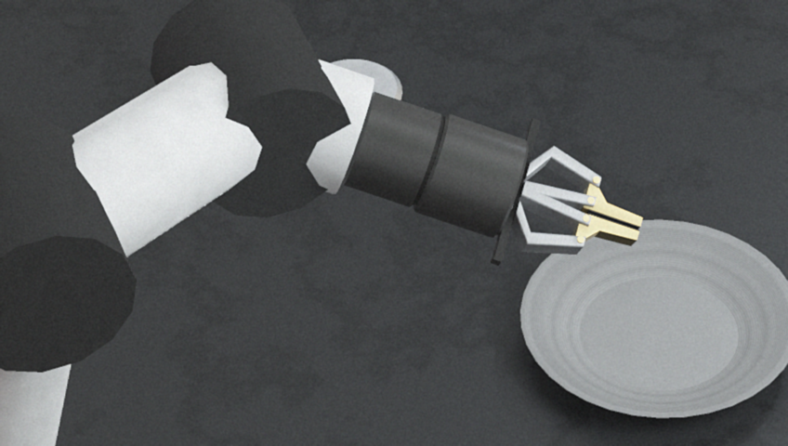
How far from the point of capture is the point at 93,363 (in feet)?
6.196

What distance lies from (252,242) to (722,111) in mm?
412

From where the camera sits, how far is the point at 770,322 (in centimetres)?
187.2

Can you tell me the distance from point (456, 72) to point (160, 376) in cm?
41.7

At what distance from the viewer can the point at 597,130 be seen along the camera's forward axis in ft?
6.764

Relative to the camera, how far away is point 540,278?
1.905 m

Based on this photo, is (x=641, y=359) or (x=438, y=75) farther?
(x=438, y=75)

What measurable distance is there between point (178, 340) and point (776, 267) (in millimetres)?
460

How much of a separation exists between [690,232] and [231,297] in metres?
0.361

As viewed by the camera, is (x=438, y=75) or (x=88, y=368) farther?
(x=438, y=75)

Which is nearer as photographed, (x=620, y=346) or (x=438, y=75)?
(x=620, y=346)

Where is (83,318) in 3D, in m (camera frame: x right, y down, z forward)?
(-0.176, 0.054, 1.412)

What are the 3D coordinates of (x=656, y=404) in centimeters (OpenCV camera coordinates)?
(19.1, 13.3, 181.6)

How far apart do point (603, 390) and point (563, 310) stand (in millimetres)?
91

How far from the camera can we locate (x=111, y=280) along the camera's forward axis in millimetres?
1400

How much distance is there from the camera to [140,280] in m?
1.953

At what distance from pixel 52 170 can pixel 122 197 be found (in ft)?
0.162

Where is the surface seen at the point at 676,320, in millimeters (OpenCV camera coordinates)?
(214, 74, 1892)

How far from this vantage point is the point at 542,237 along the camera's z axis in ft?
5.217

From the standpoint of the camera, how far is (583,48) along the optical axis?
214.0cm

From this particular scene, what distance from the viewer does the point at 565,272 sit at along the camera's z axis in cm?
191.7
